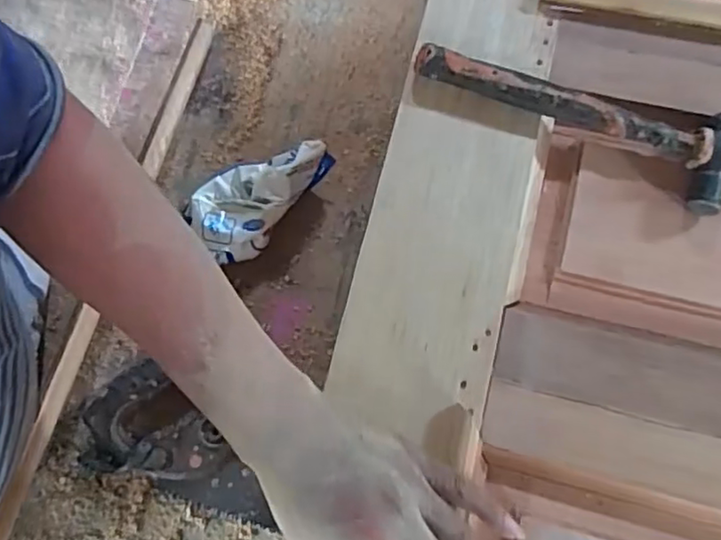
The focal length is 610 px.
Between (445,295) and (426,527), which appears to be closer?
(426,527)

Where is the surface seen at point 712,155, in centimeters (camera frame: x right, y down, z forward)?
(25.1, -8.2, 44.5)

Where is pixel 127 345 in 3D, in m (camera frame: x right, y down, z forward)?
(-0.217, 0.069, 0.559)

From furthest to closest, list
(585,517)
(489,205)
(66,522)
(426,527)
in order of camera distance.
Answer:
(66,522) → (489,205) → (585,517) → (426,527)

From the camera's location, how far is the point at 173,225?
1.198ft

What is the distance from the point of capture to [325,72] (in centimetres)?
62.7

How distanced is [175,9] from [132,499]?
50.6cm

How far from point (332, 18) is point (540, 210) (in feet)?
1.08

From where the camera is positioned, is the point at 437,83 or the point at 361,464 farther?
the point at 437,83

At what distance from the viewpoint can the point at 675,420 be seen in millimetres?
413

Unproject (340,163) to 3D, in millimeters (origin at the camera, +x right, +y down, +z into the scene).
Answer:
(-20, -104, 593)

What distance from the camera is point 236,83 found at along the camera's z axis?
629 millimetres

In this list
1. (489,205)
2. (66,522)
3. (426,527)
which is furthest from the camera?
(66,522)

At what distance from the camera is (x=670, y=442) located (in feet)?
1.34

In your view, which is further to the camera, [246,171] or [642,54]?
[246,171]

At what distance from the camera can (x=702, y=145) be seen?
0.45 m

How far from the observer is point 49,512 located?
20.44 inches

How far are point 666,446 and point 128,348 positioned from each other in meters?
0.44

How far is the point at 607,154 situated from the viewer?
18.84 inches

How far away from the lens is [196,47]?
1.993 feet

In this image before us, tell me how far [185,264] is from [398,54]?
0.38 m

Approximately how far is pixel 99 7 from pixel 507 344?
72.23 inches

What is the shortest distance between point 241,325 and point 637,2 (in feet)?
1.32
